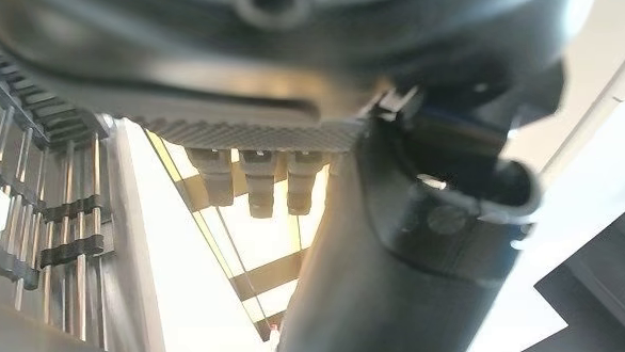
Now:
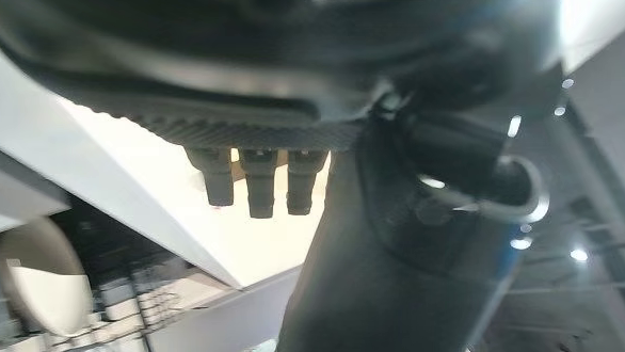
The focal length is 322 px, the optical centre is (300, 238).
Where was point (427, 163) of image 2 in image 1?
on the gripper
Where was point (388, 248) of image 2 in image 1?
on the gripper
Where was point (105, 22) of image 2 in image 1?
on the gripper
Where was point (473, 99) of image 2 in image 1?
on the gripper
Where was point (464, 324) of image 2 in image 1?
on the gripper
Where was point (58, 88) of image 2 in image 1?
on the gripper
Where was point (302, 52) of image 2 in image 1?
on the gripper
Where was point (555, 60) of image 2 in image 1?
on the gripper
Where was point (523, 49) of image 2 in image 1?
on the gripper
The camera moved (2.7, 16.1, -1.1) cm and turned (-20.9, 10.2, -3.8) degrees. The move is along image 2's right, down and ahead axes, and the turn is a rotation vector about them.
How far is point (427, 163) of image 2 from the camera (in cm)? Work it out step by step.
Match in image 1: it moves with the camera, so can't triangulate
Estimated depth ≈ 5.3 cm
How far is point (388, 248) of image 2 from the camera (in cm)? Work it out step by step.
Match in image 1: it moves with the camera, so can't triangulate
Estimated depth ≈ 5.8 cm
